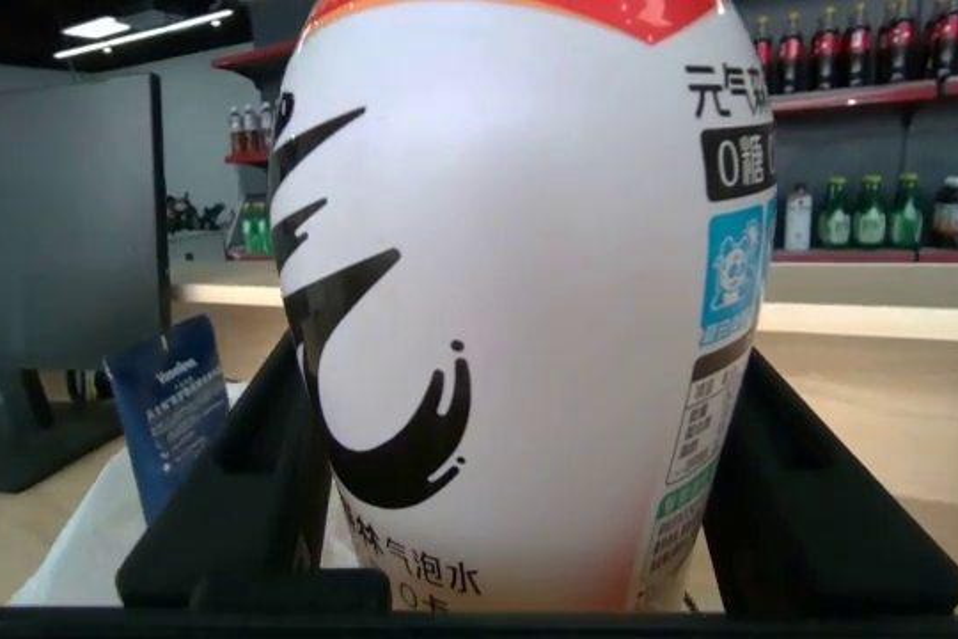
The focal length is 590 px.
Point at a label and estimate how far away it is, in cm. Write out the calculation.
Position in the image: (797, 212)
Edge pixels: (798, 196), (798, 249)
Apparent size = 249 − 196 = 53 px
True size ≈ 15.6 cm
Distance = focal length × true size / apparent size = 590 × 15.6 / 53 = 173.7 cm
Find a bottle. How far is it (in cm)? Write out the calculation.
Position in the image: (951, 201)
Edge pixels: (949, 248), (953, 177)
Apparent size = √((953 − 949)² + (248 − 177)²) = 71 px
True size ≈ 19.5 cm
Distance = focal length × true size / apparent size = 590 × 19.5 / 71 = 162.0 cm
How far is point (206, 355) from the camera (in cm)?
37.1
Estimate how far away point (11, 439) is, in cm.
72.5
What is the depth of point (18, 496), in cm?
60.1
